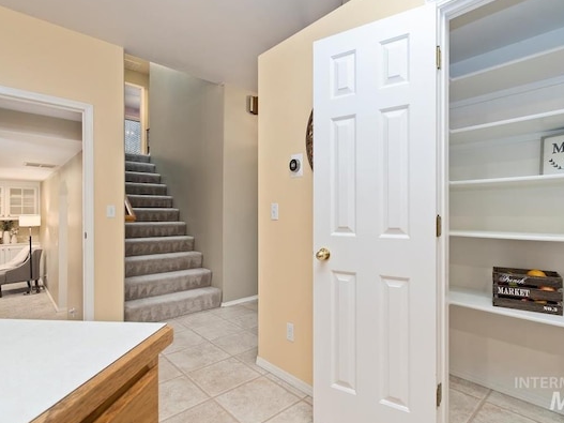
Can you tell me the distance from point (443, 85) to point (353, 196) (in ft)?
2.15

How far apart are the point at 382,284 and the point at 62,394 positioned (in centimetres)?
127

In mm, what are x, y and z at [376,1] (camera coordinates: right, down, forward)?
(526, -1159, 1662)

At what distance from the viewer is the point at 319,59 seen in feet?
5.56

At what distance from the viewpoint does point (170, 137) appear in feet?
16.6

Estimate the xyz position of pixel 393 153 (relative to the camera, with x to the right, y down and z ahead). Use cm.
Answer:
(53, -27, 142)

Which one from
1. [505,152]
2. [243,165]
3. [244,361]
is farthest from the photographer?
[243,165]

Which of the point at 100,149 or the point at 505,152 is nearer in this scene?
the point at 505,152

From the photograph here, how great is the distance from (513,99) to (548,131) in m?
0.31

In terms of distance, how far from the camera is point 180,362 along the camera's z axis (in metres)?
2.46

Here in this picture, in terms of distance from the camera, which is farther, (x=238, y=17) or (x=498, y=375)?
(x=238, y=17)

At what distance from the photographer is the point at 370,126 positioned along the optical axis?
1.49 m

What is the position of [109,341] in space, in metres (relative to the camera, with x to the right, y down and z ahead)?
(-0.38, 0.29, 0.71)

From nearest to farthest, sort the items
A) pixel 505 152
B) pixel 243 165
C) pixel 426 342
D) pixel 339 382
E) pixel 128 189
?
1. pixel 426 342
2. pixel 339 382
3. pixel 505 152
4. pixel 243 165
5. pixel 128 189

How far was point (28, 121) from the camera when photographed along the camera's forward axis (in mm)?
3206

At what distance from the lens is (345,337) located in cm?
157

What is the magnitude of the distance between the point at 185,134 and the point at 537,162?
4.26m

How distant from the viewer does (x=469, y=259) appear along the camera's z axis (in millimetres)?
2084

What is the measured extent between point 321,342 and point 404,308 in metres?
0.52

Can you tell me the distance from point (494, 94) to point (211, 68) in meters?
2.77

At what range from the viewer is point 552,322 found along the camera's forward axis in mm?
1427

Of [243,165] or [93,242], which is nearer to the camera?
[93,242]

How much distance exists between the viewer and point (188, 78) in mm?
4589
